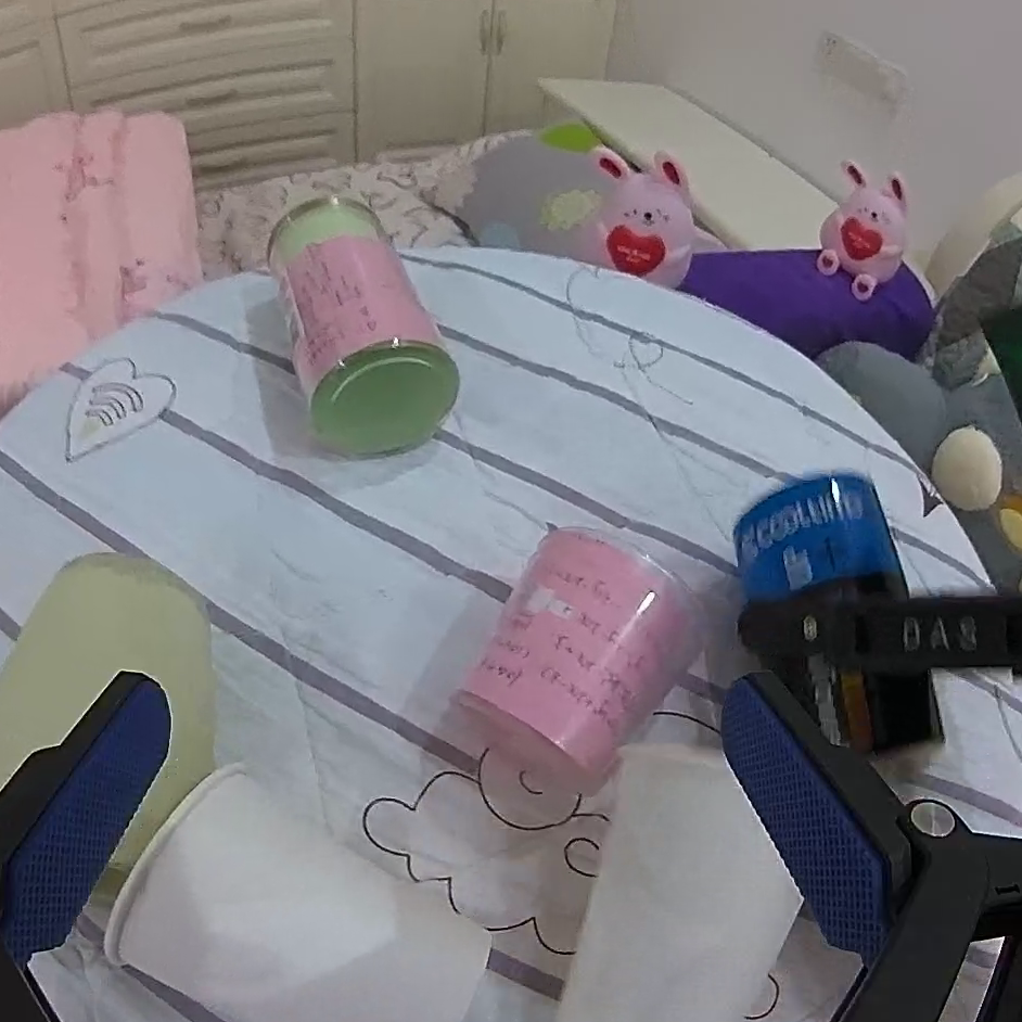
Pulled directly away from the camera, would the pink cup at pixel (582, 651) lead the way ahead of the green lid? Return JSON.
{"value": "no"}
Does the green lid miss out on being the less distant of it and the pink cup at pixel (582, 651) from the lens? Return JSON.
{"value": "yes"}
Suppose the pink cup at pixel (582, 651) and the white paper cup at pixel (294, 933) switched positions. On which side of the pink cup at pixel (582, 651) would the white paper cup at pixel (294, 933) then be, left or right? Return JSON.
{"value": "right"}
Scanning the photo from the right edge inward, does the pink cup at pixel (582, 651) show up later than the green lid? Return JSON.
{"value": "no"}
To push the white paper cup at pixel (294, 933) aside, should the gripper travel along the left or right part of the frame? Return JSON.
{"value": "left"}
